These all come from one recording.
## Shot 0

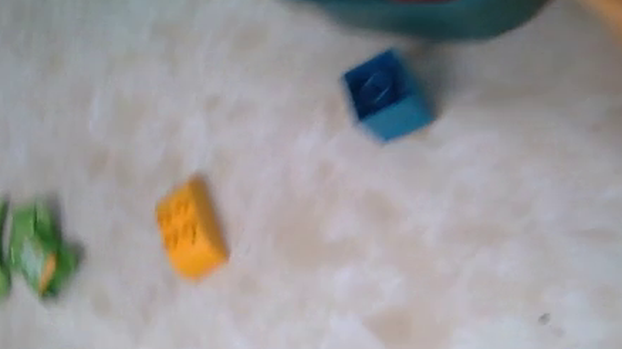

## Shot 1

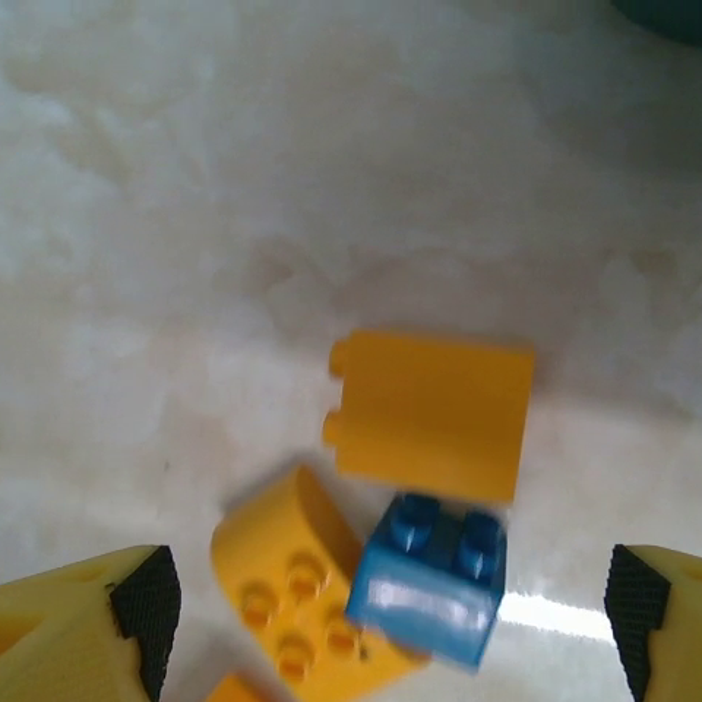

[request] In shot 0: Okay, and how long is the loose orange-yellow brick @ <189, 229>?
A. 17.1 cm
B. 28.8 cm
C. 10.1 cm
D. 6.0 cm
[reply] D
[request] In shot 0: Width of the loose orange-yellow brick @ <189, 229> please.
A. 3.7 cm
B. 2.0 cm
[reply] A
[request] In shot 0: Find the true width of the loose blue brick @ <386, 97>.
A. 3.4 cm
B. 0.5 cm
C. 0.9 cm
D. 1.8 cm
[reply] A
